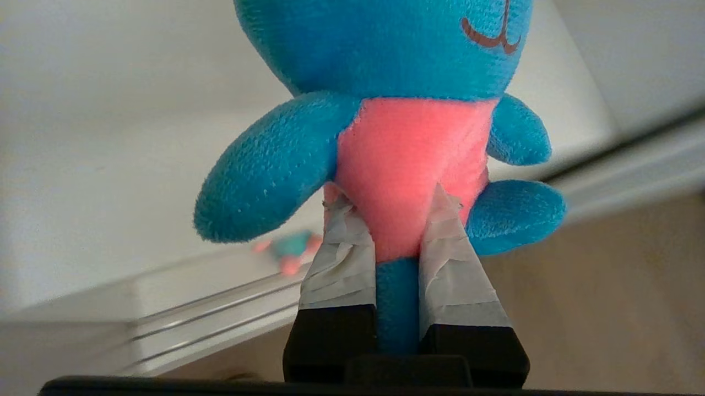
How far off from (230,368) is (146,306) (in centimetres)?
20.5

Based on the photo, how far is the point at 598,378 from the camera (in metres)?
1.07

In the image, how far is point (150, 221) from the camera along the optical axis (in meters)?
0.30

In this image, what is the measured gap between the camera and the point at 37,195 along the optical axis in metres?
0.28

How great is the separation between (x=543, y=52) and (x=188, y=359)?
0.82m

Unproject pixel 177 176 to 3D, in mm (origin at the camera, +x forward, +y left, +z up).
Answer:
(320, 156, 23)

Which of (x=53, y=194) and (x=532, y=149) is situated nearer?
(x=532, y=149)

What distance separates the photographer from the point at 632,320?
1203 millimetres

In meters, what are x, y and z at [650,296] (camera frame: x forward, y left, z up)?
(1.280, -1.079, -0.341)

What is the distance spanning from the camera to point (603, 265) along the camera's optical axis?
125.3 centimetres

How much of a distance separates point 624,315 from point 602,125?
3.147 feet

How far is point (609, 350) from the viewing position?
1126 millimetres

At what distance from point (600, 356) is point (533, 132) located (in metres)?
1.29

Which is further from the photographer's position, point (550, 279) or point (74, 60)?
point (550, 279)

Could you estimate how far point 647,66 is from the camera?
50.8 centimetres

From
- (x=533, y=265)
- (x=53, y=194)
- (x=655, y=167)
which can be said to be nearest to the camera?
(x=53, y=194)

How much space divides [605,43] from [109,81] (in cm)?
67.1

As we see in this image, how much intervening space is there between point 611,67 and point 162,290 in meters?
0.86

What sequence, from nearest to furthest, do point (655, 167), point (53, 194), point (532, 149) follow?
point (532, 149) → point (53, 194) → point (655, 167)

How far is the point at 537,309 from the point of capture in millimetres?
1078

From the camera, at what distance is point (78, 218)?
0.28 metres

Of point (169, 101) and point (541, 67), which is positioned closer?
point (169, 101)

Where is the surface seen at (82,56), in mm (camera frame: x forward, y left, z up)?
(328, 248, 134)
